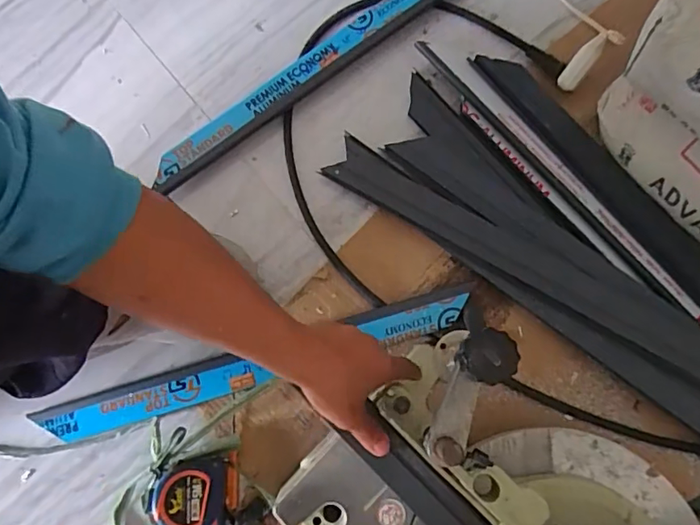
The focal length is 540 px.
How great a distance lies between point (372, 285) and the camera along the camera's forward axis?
60.0 centimetres

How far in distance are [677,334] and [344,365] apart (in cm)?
35.2

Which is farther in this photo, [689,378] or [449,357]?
[689,378]

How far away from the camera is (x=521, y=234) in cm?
58.1

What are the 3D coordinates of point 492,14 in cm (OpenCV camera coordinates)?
(17.7, -31.0, 67.3)

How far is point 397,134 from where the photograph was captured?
62.8cm

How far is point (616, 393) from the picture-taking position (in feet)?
1.901

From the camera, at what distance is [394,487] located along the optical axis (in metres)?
0.484

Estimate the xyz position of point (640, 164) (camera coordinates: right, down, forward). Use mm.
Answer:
(308, -104, 574)

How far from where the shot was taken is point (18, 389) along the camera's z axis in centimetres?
44.6

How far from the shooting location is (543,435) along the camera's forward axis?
0.501m

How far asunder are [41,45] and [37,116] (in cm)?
49.9

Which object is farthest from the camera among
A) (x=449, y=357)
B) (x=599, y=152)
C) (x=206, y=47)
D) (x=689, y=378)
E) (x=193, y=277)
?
(x=206, y=47)

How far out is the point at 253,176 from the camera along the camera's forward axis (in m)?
0.638

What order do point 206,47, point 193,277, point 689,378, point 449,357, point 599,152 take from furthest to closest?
point 206,47 > point 599,152 > point 689,378 > point 449,357 > point 193,277

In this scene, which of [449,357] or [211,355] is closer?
[449,357]

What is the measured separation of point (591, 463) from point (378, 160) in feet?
1.225

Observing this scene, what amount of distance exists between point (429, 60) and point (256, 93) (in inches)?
8.19

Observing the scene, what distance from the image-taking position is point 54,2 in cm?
69.0

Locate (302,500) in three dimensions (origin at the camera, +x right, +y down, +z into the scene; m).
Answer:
(-0.044, 0.217, 0.491)

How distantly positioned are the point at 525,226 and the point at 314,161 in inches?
9.70

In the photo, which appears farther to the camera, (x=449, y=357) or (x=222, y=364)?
(x=222, y=364)

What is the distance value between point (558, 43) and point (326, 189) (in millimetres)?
346
